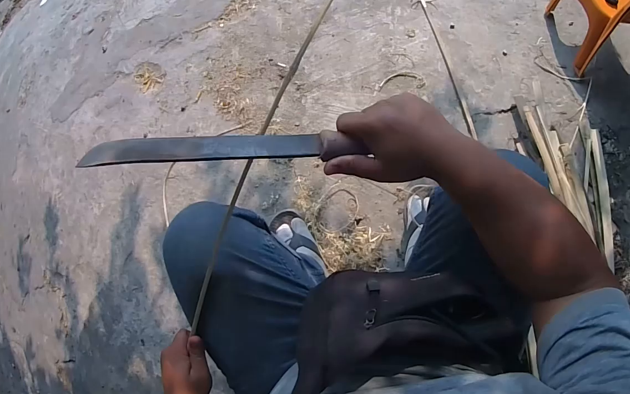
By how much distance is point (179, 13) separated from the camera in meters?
1.025

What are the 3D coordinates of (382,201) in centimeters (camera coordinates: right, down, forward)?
(16.2, 1.3, 81.4)

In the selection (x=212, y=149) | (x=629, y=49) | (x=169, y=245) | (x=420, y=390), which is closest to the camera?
(x=420, y=390)

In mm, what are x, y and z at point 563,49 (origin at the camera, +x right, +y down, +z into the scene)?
(775, -445, 784)

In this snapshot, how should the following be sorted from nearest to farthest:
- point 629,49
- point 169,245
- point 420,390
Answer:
point 420,390
point 169,245
point 629,49

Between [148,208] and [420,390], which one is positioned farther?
[148,208]

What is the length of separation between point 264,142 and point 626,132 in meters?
1.058

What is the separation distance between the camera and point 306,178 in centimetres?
84.8

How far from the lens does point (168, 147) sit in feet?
1.094

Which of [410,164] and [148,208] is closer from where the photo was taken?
[410,164]

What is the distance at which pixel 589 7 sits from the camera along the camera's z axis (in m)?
0.620

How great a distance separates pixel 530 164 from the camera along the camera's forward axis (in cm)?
37.3

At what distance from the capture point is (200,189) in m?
0.868

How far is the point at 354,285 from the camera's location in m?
0.340

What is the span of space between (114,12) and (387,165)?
1380 mm

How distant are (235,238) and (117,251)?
636mm

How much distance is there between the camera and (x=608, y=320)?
0.698 ft

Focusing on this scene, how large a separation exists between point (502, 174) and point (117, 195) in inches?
38.18

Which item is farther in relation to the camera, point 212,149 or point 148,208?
point 148,208

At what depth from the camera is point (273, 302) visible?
42.6 centimetres

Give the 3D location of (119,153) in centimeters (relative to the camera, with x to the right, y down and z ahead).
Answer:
(-21.9, -4.1, 33.2)

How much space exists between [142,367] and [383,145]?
90.2cm

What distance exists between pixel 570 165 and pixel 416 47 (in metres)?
0.546
